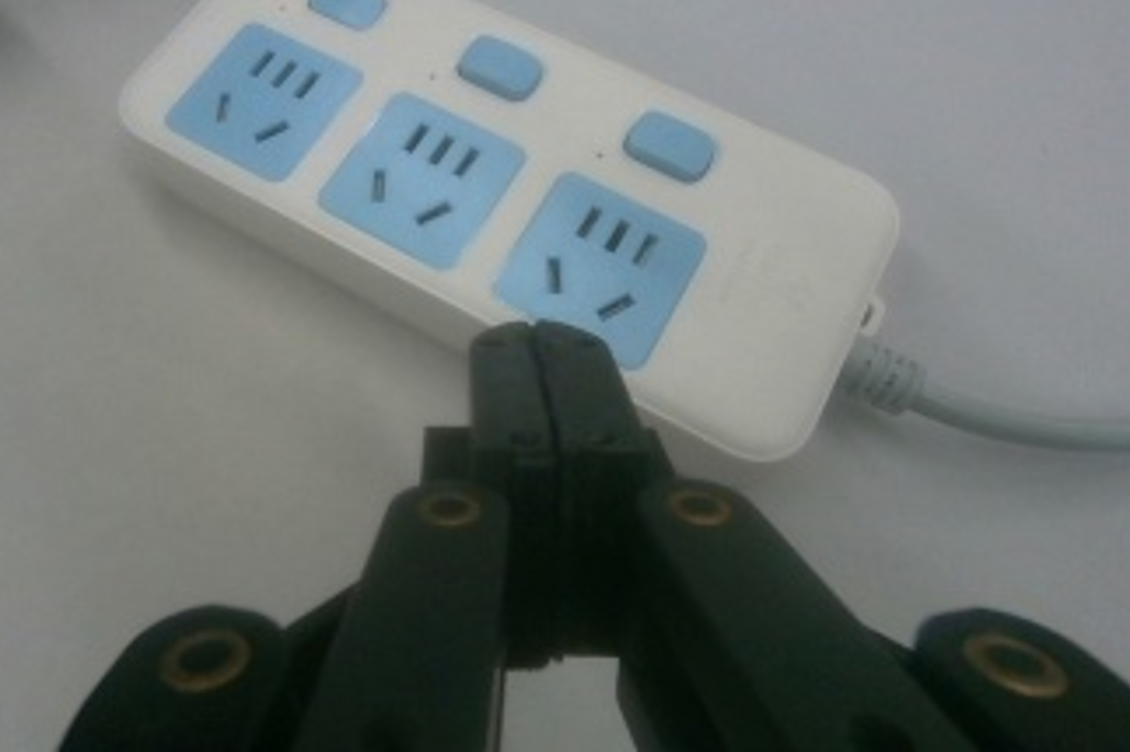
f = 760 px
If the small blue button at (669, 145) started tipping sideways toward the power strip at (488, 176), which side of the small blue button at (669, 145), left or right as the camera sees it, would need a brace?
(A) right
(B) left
B
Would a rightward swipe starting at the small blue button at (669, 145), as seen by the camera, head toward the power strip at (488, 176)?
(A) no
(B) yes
A
